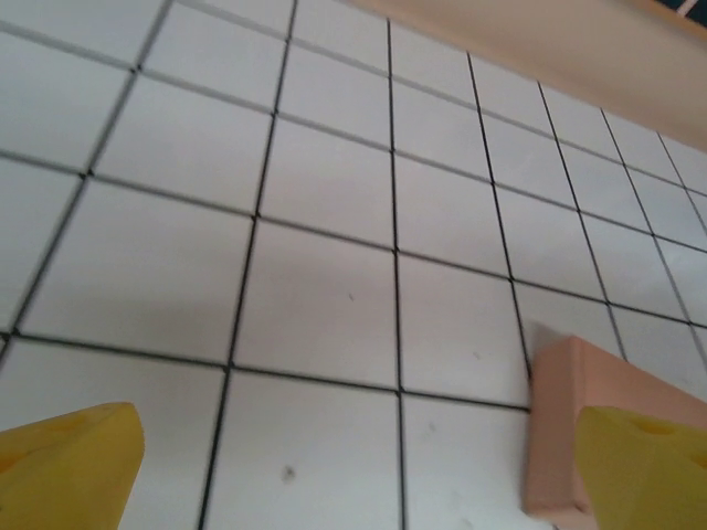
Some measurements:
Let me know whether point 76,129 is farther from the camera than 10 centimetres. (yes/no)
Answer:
yes
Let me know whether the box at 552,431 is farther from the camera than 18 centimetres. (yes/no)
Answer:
yes
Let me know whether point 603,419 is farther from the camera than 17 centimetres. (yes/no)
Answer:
no
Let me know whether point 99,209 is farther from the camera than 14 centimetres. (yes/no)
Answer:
yes
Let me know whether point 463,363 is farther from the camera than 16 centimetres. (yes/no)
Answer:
yes
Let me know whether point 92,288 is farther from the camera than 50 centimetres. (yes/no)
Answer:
no
